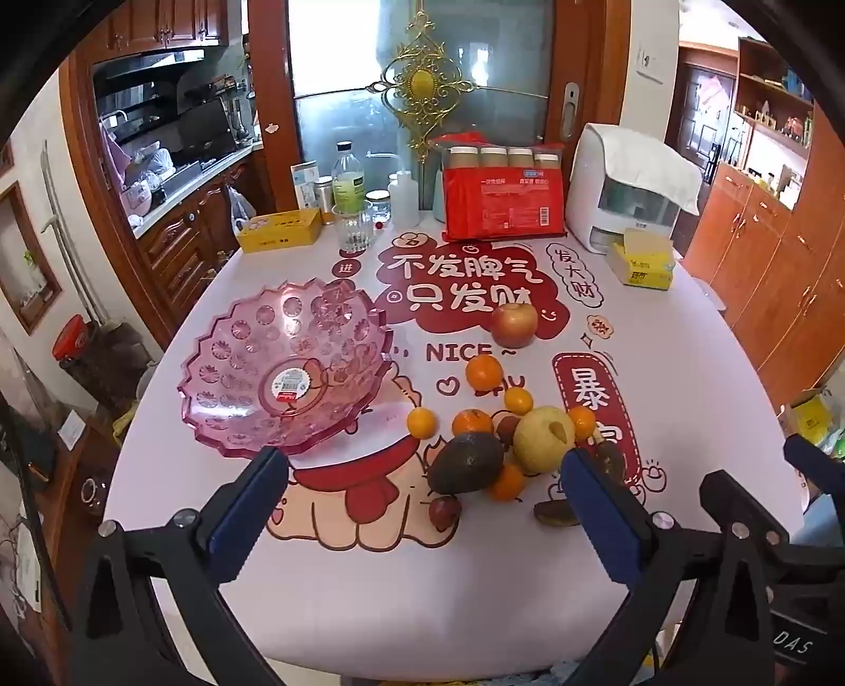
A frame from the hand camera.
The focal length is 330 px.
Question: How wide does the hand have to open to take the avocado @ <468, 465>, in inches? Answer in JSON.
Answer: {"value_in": 2.8}

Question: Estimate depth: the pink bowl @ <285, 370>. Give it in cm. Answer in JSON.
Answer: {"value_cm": 41.8}

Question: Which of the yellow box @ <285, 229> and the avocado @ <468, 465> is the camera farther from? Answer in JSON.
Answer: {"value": "yellow box"}

